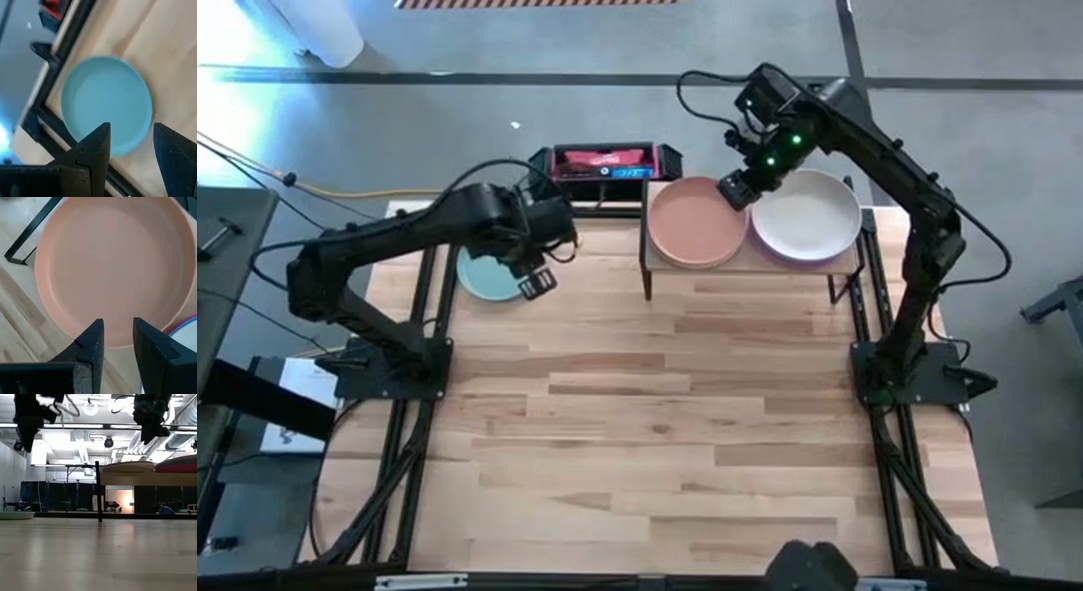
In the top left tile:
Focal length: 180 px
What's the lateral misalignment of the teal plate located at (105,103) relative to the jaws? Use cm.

Left: 3.6 centimetres

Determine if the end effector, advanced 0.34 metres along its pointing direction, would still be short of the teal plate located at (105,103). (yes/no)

No

